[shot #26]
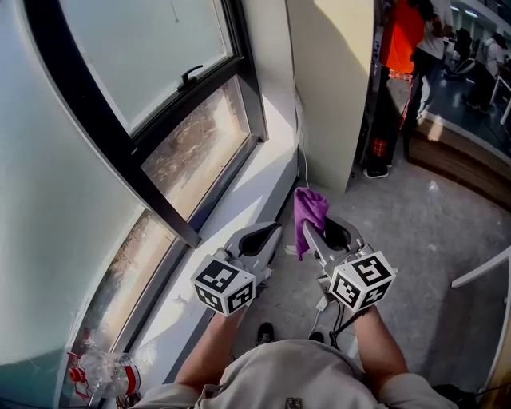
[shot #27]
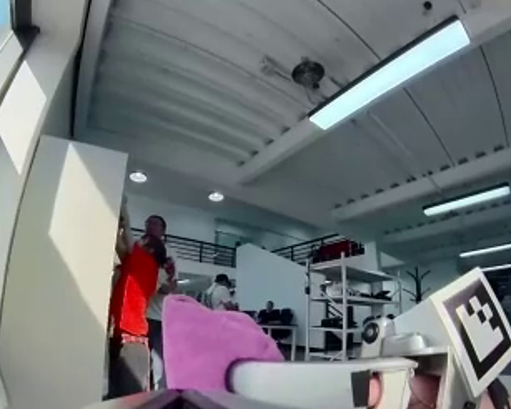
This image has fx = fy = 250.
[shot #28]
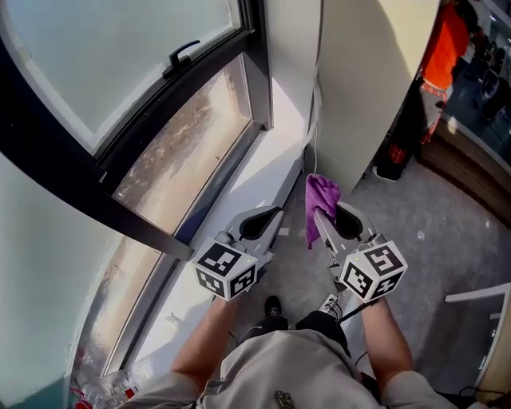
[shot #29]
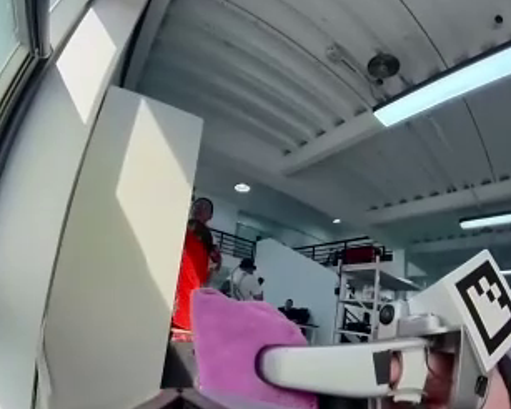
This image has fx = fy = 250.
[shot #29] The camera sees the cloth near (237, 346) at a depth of 15cm.
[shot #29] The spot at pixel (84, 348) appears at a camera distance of 54cm.
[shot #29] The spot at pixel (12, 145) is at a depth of 58cm.
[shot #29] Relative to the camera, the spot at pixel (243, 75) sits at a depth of 215cm.
